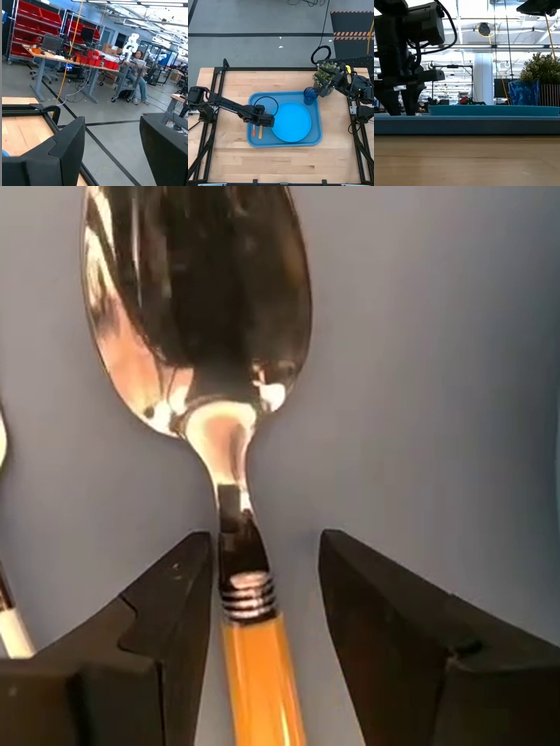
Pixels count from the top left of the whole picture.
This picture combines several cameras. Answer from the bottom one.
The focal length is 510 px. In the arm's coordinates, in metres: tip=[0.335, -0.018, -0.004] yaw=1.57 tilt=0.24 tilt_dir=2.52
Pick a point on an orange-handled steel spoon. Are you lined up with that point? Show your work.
Orange-handled steel spoon: at (202, 326)
Going straight down, the gripper lands at: (260, 558)
Error right in the picture ≈ -0.012 m
Error up in the picture ≈ 0.048 m
Picture right, in the arm's axes = (cos(yaw), sin(yaw)) = (cos(1.57), sin(1.57)) = (0.001, 1.000)
Picture up, in the arm's axes = (-sin(yaw), cos(yaw)) = (-1.000, 0.001)
Move = error right * picture right + error up * picture up = -0.012 * (0.001, 1.000) + 0.048 * (-1.000, 0.001) = (-0.048, -0.012) m
New position = tip + move = (0.335, -0.018) + (-0.048, -0.012) = (0.287, -0.030) m
Distance to move = sqrt((-0.048)^2 + (-0.012)^2) = 0.049 m
Lined up (within 0.02 m)? 0.049 >= 0.02, so no
